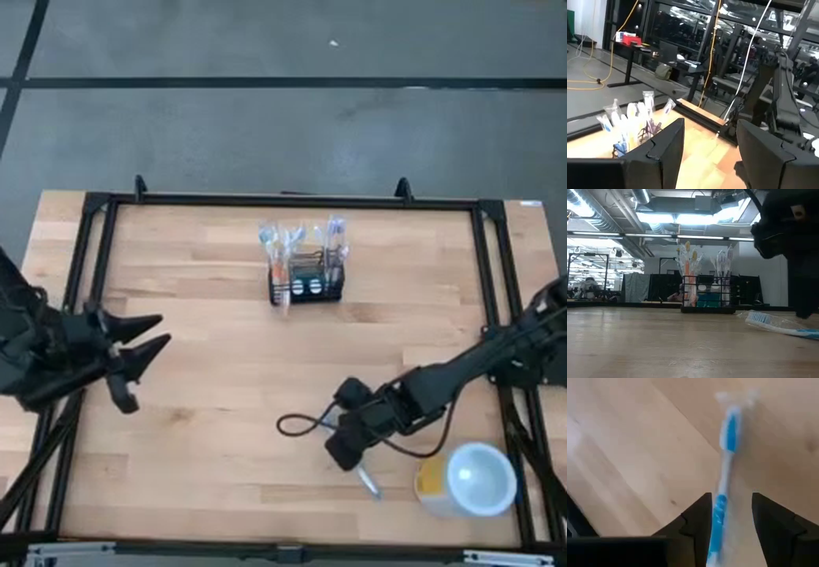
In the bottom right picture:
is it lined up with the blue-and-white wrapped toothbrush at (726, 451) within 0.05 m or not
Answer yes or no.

yes

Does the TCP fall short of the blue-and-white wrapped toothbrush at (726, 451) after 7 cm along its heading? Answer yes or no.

no

